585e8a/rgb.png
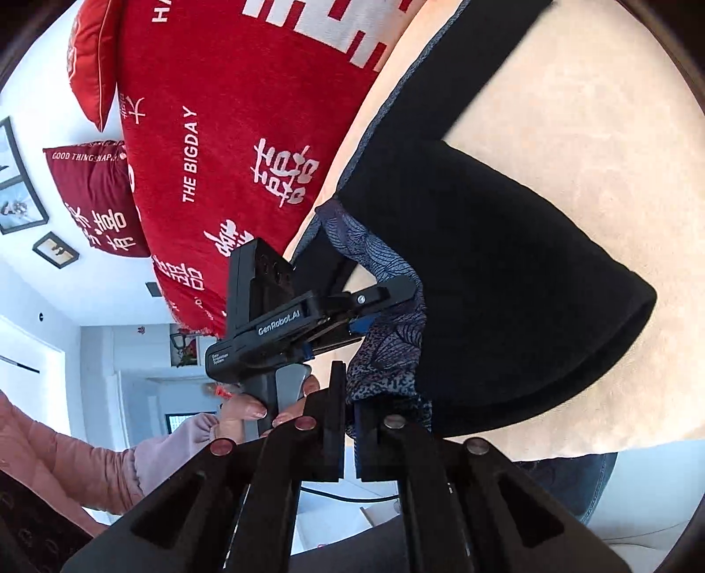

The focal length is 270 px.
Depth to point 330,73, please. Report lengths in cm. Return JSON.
{"value_cm": 29.7}

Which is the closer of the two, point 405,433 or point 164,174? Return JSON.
{"value": "point 405,433"}

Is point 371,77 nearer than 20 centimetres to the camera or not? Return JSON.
{"value": false}

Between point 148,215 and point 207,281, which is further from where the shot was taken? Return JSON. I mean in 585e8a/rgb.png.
{"value": "point 207,281"}

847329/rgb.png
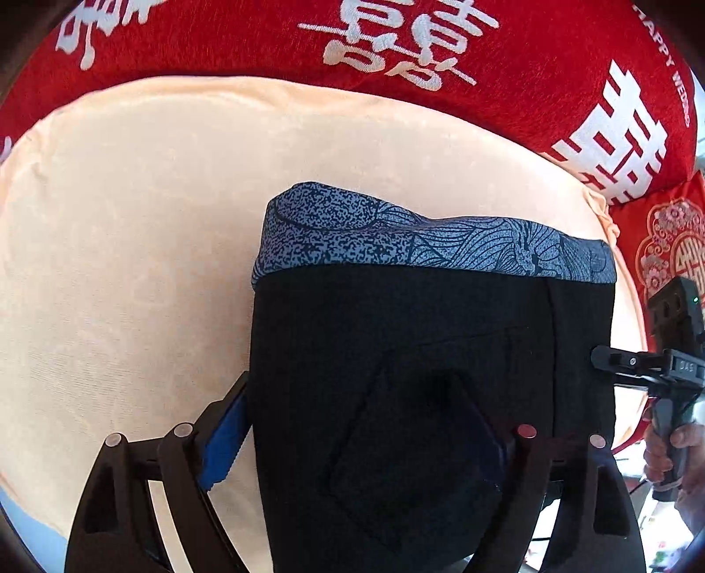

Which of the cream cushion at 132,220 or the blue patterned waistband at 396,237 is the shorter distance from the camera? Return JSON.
{"value": "blue patterned waistband"}

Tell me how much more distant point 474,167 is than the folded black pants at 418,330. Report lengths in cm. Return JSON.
{"value_cm": 15.6}

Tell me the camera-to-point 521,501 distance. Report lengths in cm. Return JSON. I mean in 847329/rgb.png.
{"value_cm": 4.2}

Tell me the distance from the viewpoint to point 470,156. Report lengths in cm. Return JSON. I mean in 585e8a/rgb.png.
{"value_cm": 19.5}

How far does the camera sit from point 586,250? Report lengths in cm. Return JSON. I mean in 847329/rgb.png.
{"value_cm": 14.1}

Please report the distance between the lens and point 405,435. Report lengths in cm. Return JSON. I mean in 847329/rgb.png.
{"value_cm": 9.1}

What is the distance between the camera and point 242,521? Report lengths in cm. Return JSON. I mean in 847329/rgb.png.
{"value_cm": 12.2}

